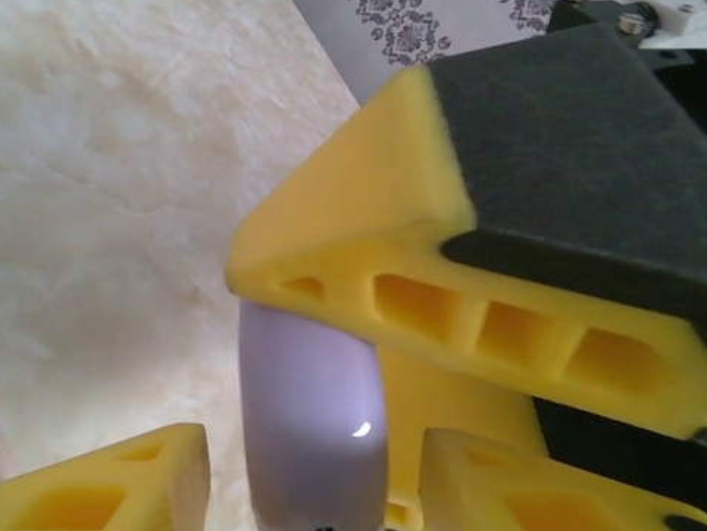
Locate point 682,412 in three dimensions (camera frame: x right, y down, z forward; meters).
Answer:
(0.037, 0.017, 0.068)

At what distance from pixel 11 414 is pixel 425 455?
0.148 m

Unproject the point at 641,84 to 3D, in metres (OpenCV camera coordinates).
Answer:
(0.037, -0.023, 0.075)

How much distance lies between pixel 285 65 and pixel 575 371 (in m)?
0.488

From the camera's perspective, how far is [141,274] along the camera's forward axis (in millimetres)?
249

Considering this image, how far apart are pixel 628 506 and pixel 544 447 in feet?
0.182

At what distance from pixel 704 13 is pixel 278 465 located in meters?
0.151

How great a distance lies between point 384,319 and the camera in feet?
0.250

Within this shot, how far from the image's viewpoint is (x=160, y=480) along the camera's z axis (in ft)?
0.233

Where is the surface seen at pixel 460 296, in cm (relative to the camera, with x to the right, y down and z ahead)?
(1.2, 0.4, 6.9)

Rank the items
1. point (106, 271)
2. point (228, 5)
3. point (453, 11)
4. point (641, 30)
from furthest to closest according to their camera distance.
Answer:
point (453, 11) > point (228, 5) > point (106, 271) > point (641, 30)

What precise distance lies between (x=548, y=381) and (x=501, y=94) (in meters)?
0.036

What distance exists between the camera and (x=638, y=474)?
0.117 metres

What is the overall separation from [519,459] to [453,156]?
41 mm

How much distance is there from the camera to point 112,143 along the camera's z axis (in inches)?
10.84

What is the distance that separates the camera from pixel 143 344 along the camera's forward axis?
9.06 inches

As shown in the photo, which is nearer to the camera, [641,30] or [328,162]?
[328,162]

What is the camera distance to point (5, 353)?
182mm

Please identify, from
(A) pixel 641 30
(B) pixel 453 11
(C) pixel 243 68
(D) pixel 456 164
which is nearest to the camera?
(D) pixel 456 164

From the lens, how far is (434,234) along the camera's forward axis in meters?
0.061

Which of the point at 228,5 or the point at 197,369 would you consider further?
the point at 228,5

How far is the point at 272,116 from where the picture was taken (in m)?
0.436

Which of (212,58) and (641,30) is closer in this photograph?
(641,30)
